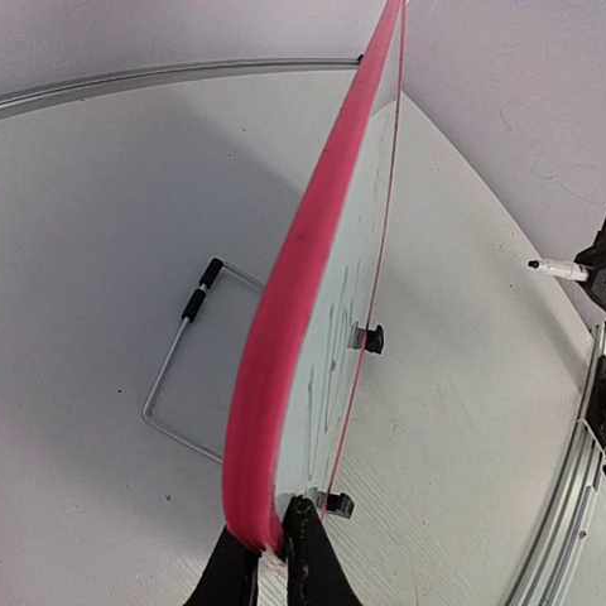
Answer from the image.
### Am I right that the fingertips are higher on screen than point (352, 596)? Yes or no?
Yes

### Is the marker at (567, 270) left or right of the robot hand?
Right

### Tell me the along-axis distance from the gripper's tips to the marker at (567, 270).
About 12.3 centimetres

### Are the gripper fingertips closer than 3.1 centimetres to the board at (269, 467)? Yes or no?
No

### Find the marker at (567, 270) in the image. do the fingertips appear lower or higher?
Lower

